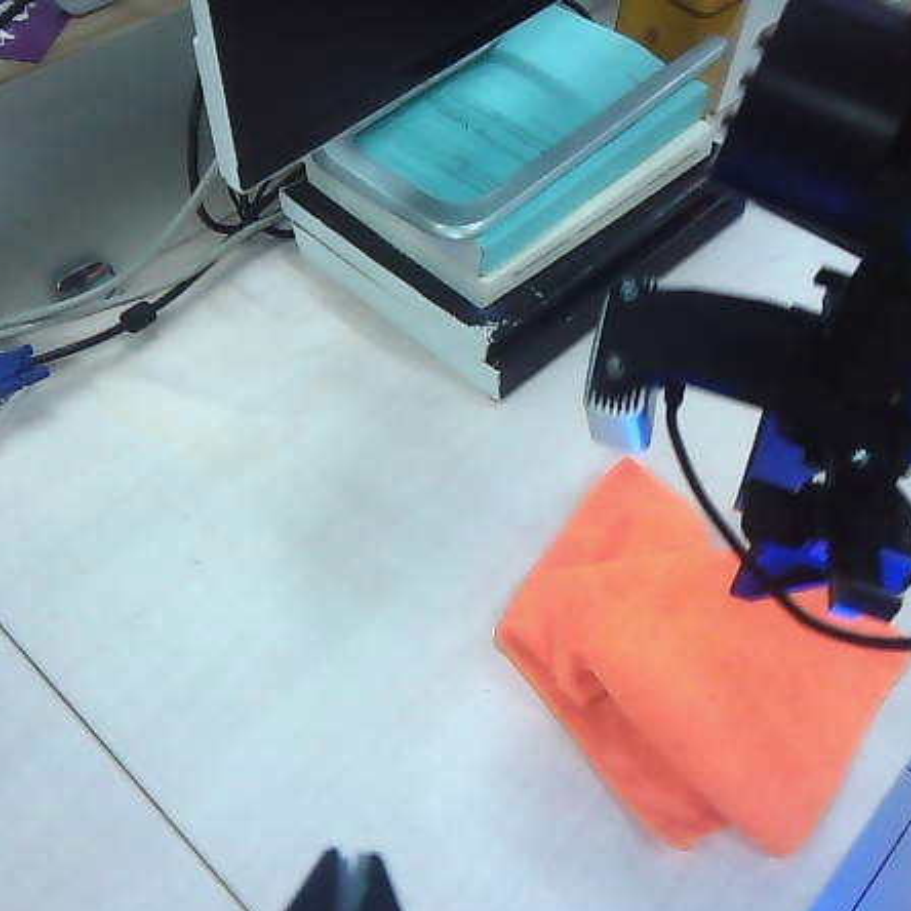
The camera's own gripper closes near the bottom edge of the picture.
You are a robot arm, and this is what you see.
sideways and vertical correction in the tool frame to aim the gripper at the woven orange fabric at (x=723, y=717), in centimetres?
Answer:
Right: 15.7 centimetres / down: 26.8 centimetres
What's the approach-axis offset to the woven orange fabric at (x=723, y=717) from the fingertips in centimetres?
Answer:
Approx. 31.8 centimetres
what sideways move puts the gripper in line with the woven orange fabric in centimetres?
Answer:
Right: 15.7 centimetres
